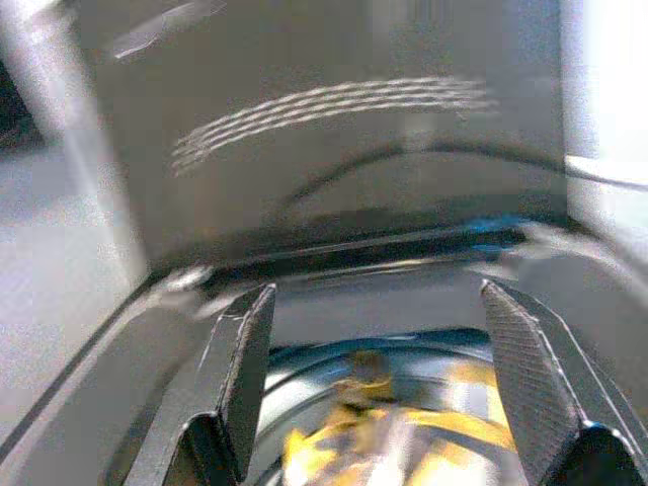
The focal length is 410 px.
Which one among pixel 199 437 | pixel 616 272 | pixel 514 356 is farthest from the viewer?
pixel 616 272

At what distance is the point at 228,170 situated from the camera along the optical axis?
0.35 metres

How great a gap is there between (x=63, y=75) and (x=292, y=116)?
20.3 centimetres

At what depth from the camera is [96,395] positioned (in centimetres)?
30.4

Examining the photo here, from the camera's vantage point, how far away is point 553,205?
13.36 inches

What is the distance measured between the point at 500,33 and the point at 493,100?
0.152ft

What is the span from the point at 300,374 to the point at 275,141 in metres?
0.23

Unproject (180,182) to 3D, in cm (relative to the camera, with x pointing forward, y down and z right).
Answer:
(35.3, -5.2, -12.9)

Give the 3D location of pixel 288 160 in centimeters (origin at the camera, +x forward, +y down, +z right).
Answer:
(34.1, -6.8, -3.5)

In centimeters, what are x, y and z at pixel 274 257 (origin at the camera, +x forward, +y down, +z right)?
(38.1, 1.4, -5.1)

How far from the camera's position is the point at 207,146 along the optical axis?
1.118 ft

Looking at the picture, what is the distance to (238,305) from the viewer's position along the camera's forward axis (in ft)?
0.31

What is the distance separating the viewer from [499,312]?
10.0 cm

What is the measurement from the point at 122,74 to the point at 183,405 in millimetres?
335

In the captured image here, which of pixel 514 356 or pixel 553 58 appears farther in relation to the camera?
pixel 553 58

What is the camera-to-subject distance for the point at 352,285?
36.0 cm

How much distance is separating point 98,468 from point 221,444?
0.953ft

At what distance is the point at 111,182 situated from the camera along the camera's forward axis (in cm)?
36.4

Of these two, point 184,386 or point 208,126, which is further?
point 208,126

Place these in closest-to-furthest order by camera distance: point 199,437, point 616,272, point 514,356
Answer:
point 199,437
point 514,356
point 616,272

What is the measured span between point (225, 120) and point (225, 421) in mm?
301

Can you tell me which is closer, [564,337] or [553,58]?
[564,337]

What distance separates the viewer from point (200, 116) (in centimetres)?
33.2
